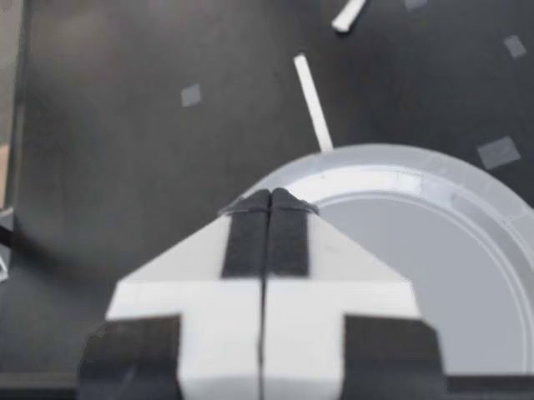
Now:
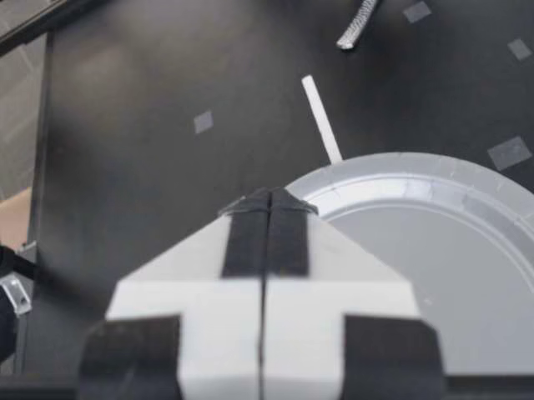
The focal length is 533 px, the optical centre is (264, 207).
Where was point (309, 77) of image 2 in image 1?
[303, 58]
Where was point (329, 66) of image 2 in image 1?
[323, 47]
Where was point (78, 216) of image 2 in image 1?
[58, 184]
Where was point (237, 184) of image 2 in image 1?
[224, 164]
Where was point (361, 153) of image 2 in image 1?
[352, 142]
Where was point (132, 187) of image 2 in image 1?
[115, 158]
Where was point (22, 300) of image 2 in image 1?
[0, 268]
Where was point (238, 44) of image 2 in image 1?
[229, 16]
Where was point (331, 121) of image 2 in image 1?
[323, 105]
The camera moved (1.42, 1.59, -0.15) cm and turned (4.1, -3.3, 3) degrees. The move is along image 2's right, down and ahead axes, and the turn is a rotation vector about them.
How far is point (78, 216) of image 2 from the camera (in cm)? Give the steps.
In image 1: (58, 184)
Lens distortion: small
Corrected for the turn = (58, 184) rotated by (-4.1, 3.3, -3) degrees = (93, 232)
Parallax in y = 232 - 216 = 16 px
Pixels from centre = 232 - 207 = 25 px
Depth = (focal length · move down - pixels from centre · move ahead) / parallax = (533 · 1.59 - 25 · (-0.15)) / 16 = (847.47 - (-3.75)) / 16 = 851.22 / 16 = 53.2 cm
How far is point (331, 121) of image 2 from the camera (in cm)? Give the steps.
In image 1: (323, 105)
Lens distortion: small
Corrected for the turn = (323, 105) rotated by (-4.1, 3.3, -3) degrees = (349, 140)
Parallax in y = 140 - 121 = 19 px
Pixels from centre = 140 - 207 = -67 px
Depth = (focal length · move down - pixels from centre · move ahead) / parallax = (533 · 1.59 - (-67) · (-0.15)) / 19 = (847.47 - 10.05) / 19 = 837.42 / 19 = 44.1 cm
